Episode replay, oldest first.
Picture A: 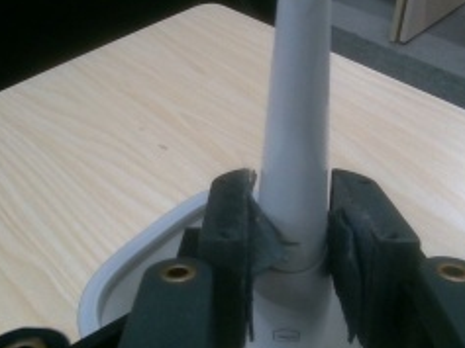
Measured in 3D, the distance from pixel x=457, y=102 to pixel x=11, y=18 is 131.1 cm.
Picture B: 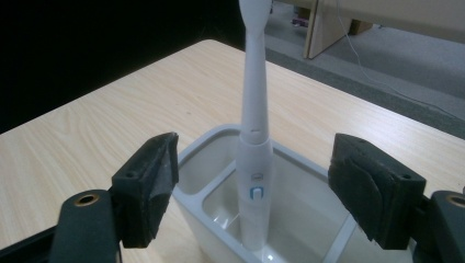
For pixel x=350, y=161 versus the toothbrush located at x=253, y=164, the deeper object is the toothbrush located at x=253, y=164.
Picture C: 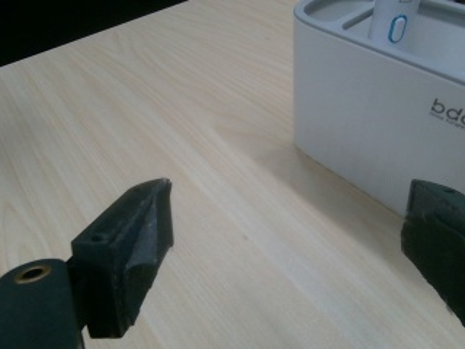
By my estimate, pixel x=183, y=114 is 31.8 cm from the camera.
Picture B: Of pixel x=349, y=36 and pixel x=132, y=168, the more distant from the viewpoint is pixel x=349, y=36.
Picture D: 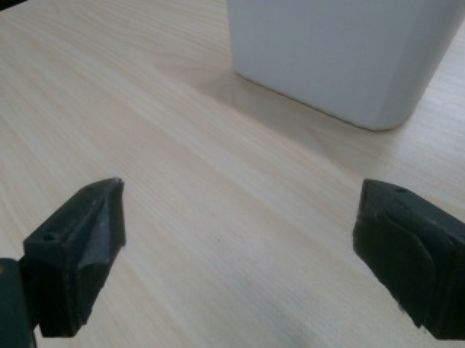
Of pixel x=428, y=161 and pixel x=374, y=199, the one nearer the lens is pixel x=374, y=199.
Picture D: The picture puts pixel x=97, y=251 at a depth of 7.6 cm.
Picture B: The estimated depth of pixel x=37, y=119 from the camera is 39.1 cm.
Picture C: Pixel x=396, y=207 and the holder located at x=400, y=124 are 6.9 cm apart.
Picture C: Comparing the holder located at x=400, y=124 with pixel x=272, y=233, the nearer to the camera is the holder located at x=400, y=124.
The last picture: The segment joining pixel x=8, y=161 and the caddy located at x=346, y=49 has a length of 24.8 cm.
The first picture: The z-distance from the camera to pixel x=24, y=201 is 31.8 cm.
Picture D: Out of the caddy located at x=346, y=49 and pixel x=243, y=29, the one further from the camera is pixel x=243, y=29.
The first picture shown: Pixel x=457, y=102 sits 139.3 cm from the camera.
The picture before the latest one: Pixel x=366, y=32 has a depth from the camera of 19.3 cm.
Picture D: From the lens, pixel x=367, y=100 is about 20.8 cm away.
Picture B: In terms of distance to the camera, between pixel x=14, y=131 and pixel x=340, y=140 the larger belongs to pixel x=14, y=131.
